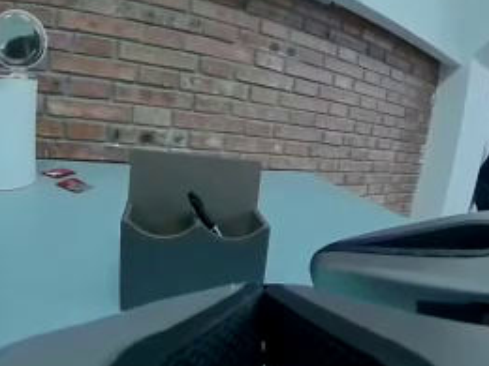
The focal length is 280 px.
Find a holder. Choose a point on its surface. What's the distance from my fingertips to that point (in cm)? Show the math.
Where the fingertips would meet: pixel (275, 281), depth: about 11.0 cm
Holder: pixel (192, 244), depth: about 27.3 cm
Ahead = object depth - fingertip depth = 27.3 - 11.0 = 16.3 cm
Right of the fingertips: about -7.2 cm
Down from the fingertips: about 4.1 cm
Distance = sqrt(ahead^2 + right^2 + down^2) = sqrt(16.3^2 + (-7.2)^2 + 4.1^2) = 18.3 cm
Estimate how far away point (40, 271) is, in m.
0.270
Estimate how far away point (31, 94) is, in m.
0.460
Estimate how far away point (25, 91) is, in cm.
44.4
